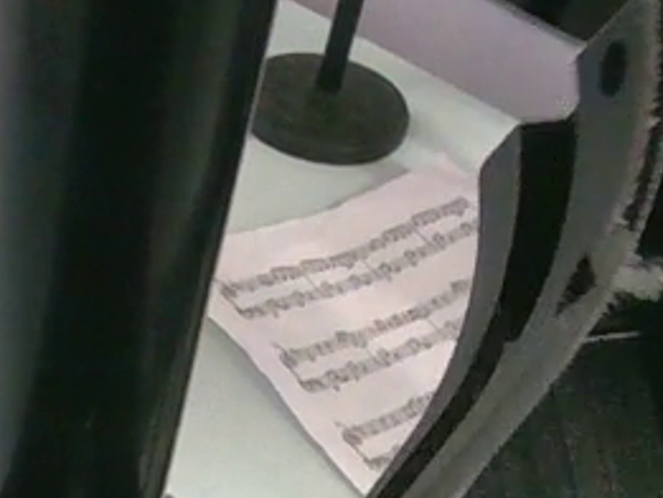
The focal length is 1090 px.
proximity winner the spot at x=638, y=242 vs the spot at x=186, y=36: spot at x=186, y=36
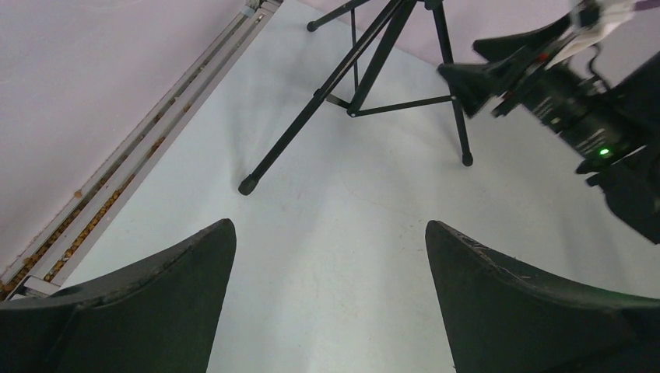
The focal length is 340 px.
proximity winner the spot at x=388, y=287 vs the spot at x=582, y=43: spot at x=582, y=43
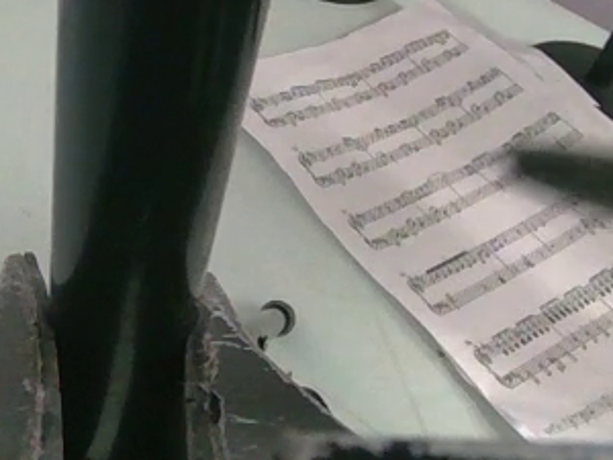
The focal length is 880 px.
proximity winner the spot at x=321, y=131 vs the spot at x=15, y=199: spot at x=15, y=199
